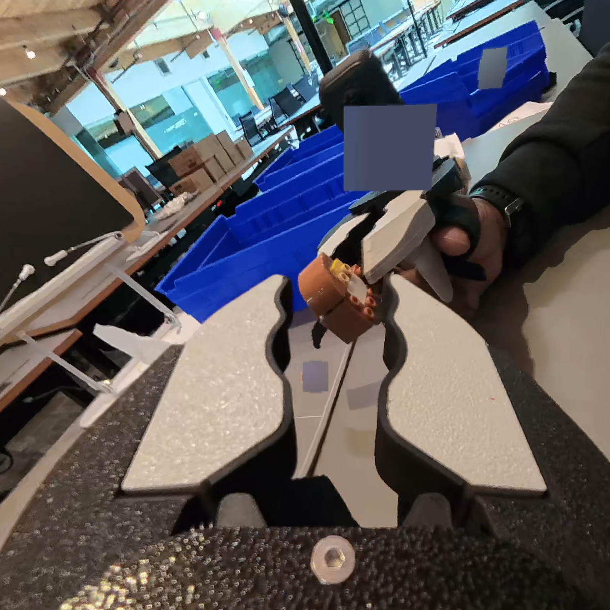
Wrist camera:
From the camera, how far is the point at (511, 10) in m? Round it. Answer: Close to 2.7 meters.
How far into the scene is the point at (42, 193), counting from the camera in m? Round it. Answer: 0.5 meters from the camera.
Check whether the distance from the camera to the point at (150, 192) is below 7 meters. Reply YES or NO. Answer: YES
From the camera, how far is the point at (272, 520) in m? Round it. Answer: Looks like 0.2 meters.
